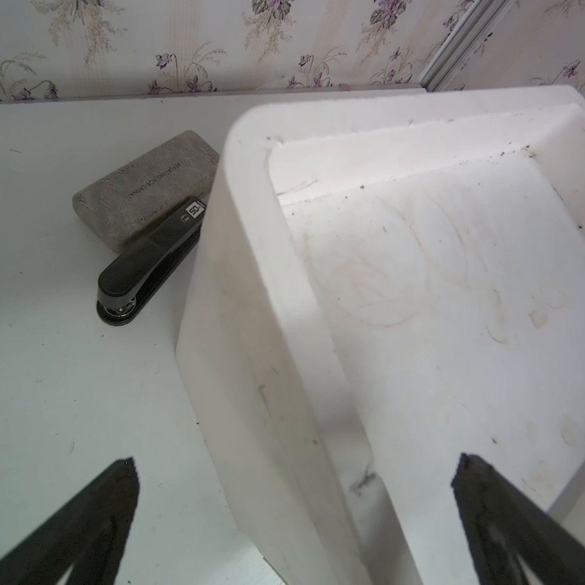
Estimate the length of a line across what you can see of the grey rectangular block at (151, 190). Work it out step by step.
Actual span ≈ 6.9 cm
Opposite edges: (133, 160), (166, 214)
Apparent span = √((166 - 133)² + (214 - 160)²) = 63 px
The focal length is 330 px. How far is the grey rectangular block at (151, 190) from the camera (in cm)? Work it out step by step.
Depth = focal length · actual span / apparent span = 330 · 6.9 / 63 = 36.1 cm
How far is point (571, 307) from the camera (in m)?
0.198
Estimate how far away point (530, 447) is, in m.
0.152
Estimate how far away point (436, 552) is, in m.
0.118
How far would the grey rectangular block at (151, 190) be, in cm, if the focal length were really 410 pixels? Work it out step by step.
Depth = focal length · actual span / apparent span = 410 · 6.9 / 63 = 44.9 cm
